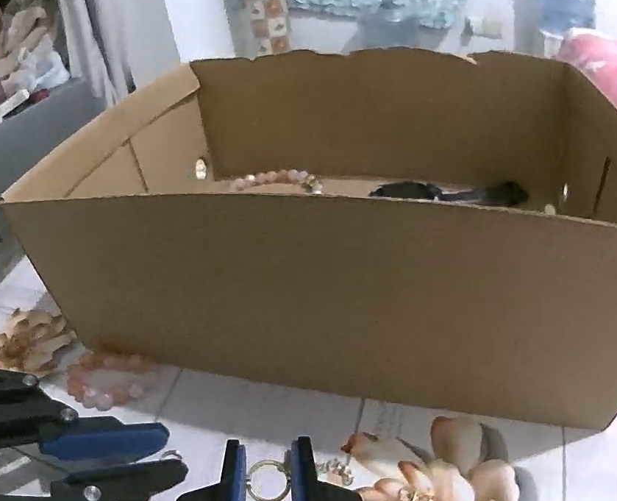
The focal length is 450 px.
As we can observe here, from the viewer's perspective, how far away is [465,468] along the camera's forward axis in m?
0.17

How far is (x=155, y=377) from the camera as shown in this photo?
0.23 meters

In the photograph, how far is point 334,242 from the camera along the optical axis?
0.14 m

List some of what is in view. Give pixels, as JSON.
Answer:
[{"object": "pink bead strand", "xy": [273, 179]}]

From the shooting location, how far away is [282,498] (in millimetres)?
164

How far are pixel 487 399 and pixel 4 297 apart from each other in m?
0.35

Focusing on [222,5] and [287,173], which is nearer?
[287,173]

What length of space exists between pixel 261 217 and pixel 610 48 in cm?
82.1

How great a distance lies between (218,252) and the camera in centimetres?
16.1

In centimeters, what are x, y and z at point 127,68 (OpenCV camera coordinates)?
(-76.0, -83.5, 177.5)

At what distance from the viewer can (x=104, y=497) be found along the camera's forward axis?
139 millimetres

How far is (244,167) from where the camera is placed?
386 mm

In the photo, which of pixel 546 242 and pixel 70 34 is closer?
pixel 546 242

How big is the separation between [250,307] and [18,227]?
0.402ft

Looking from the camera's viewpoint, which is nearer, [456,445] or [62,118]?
[456,445]

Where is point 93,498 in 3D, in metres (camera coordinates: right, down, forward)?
(-0.080, 0.089, 0.135)

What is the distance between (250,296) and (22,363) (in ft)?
0.61

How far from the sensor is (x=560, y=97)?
0.28 metres
